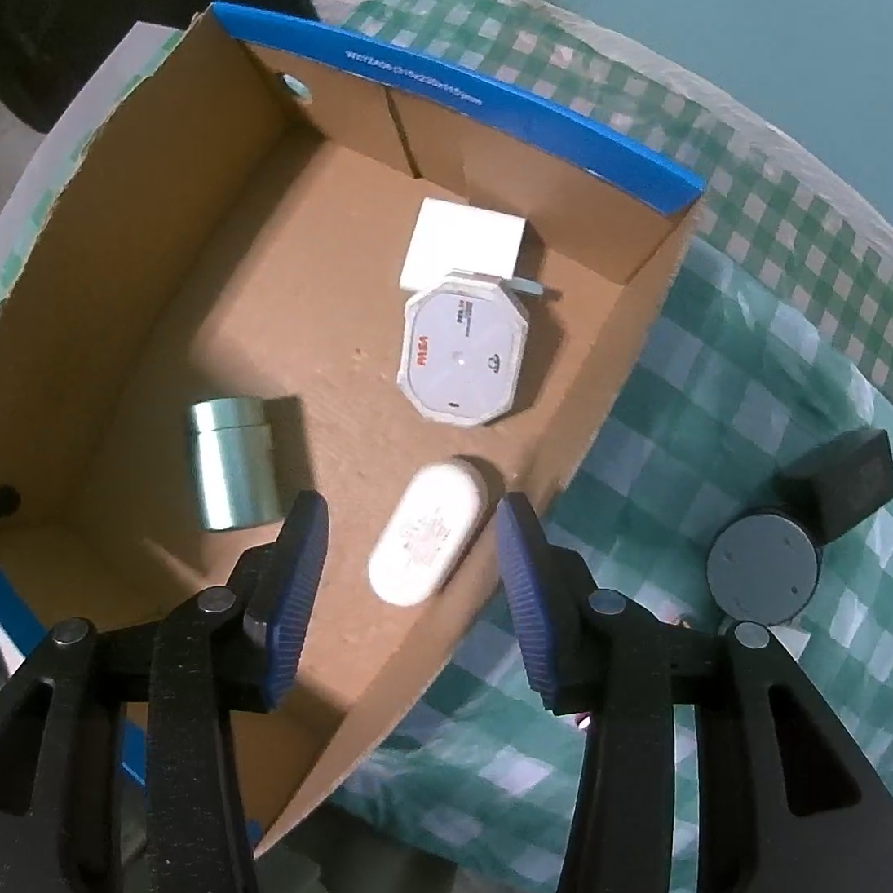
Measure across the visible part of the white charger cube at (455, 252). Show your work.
Real span ≈ 4.9 cm
Endpoints: (410, 242), (515, 266)
Apparent span = √((515 - 410)² + (266 - 242)²) = 108 px
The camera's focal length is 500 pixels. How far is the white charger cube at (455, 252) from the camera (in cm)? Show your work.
Depth = focal length × real span / apparent span = 500 × 4.9 / 108 = 22.7 cm
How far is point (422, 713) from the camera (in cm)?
22.6
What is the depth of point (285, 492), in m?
0.25
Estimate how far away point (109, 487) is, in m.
0.27
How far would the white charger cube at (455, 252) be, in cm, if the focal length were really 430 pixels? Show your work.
Depth = focal length × real span / apparent span = 430 × 4.9 / 108 = 19.5 cm
